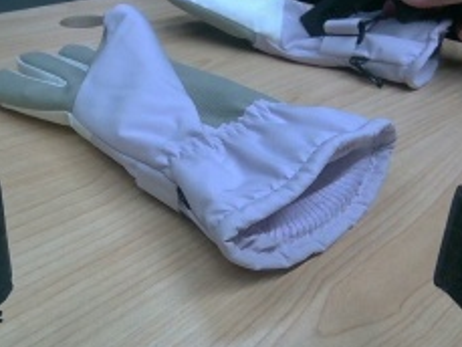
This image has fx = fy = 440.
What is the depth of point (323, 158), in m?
0.173
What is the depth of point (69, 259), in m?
0.180
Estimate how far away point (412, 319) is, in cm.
15.7
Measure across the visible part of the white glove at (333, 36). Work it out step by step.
Actual size: about 21.2 cm
Endpoints: (182, 9), (436, 55)
Size in pixels = sqrt((436 - 182)^2 + (55 - 9)^2) = 258 px
